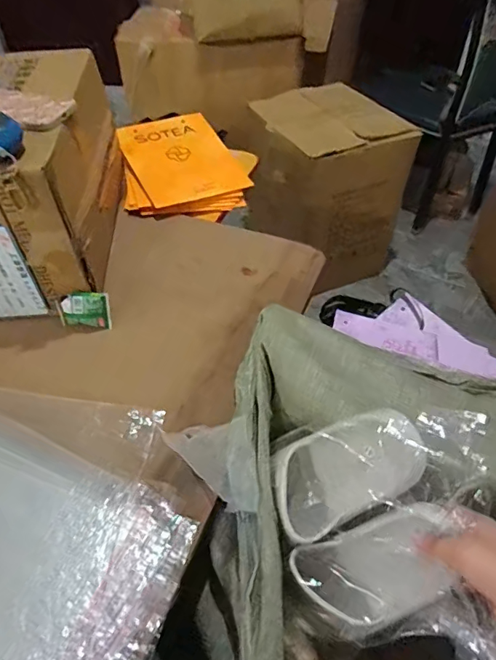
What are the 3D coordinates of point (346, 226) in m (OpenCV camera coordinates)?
(0.311, -0.325, 1.495)

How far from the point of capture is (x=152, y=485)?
53.1 cm

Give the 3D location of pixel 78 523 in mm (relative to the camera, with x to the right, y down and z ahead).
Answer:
(-185, 212, 496)

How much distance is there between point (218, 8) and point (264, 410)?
1470 mm

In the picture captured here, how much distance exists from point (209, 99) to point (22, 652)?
1767 millimetres

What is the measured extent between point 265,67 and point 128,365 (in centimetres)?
138.7

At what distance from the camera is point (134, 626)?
43.6 centimetres

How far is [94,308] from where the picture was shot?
67.9 cm

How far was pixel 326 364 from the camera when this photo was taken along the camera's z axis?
1.800ft

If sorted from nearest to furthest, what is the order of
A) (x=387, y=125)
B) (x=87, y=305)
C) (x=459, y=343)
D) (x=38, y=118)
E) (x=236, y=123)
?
1. (x=38, y=118)
2. (x=87, y=305)
3. (x=459, y=343)
4. (x=387, y=125)
5. (x=236, y=123)

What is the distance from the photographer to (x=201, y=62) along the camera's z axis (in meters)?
1.675

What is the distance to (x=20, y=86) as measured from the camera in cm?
70.0

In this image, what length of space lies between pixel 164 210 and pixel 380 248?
0.932 m

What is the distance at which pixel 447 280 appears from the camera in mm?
1611

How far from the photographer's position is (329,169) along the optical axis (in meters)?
1.373

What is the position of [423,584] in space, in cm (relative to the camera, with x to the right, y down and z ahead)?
(16.7, 24.2, 42.6)

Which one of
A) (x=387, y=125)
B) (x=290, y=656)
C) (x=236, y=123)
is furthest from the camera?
(x=236, y=123)

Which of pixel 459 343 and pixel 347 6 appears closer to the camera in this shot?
pixel 459 343

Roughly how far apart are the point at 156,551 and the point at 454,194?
1686 millimetres

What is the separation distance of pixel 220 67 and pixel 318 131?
0.541 meters

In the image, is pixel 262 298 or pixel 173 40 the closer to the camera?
pixel 262 298

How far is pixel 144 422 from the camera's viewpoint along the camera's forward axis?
0.584 m

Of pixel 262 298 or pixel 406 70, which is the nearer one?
pixel 262 298
